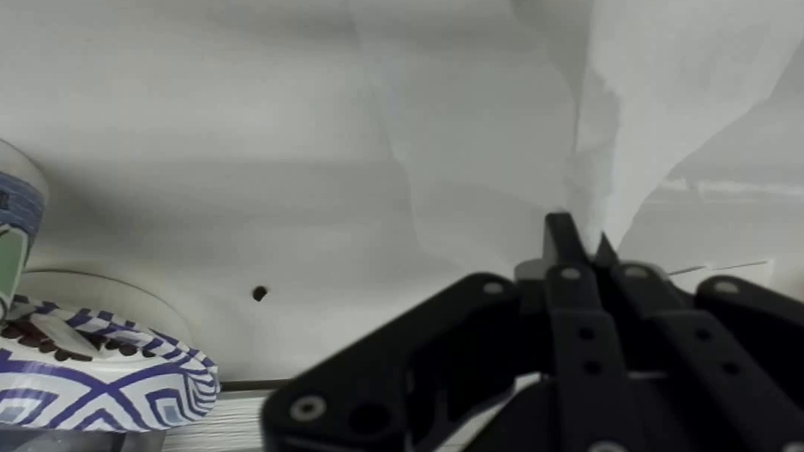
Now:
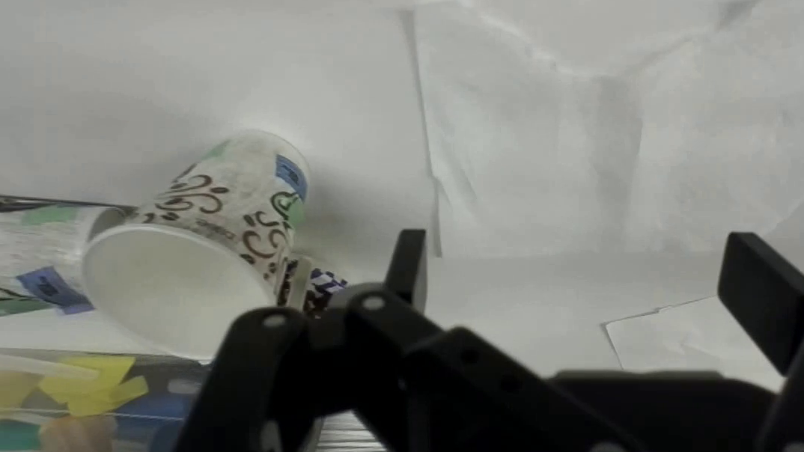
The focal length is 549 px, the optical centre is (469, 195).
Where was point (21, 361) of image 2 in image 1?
out of view
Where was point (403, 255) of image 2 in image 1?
on the gripper
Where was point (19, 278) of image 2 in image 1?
out of view
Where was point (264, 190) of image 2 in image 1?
out of view
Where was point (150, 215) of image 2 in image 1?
out of view
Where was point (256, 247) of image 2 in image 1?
out of view
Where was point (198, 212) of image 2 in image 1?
out of view
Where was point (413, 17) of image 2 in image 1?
out of view
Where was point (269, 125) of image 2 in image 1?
out of view
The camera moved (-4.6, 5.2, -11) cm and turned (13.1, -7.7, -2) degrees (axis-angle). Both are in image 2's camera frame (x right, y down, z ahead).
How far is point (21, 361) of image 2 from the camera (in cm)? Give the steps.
Same point in image 1: out of view, so can't triangulate
Depth by eye ~ 46.1 cm
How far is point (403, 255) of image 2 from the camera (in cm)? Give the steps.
Same point in image 1: it moves with the camera, so can't triangulate
Depth by eye ~ 13.9 cm
